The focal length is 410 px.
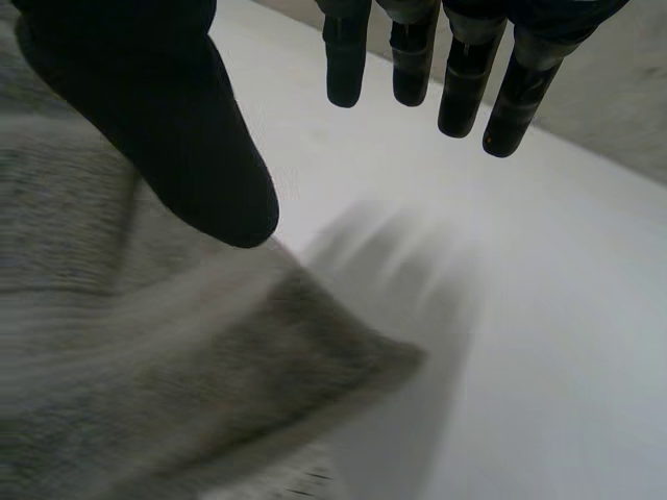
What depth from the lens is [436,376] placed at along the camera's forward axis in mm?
209

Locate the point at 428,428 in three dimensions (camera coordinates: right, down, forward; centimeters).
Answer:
(4.6, 8.4, 18.9)

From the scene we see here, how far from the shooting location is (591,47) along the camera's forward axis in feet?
1.632

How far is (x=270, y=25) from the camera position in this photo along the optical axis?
0.605 meters

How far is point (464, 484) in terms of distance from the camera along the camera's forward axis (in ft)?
0.570

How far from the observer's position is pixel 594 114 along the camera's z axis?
1.714 feet

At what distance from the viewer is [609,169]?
49.9 cm

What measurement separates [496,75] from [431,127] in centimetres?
20.8

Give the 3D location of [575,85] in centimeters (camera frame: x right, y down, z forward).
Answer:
(31.5, -20.6, 52.1)

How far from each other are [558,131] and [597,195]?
17.2cm

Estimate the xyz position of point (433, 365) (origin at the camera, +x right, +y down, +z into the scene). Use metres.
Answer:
(0.054, 0.062, 0.214)

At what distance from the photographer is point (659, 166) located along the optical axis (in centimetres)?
51.0

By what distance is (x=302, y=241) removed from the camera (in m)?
0.252

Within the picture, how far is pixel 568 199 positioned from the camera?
391mm
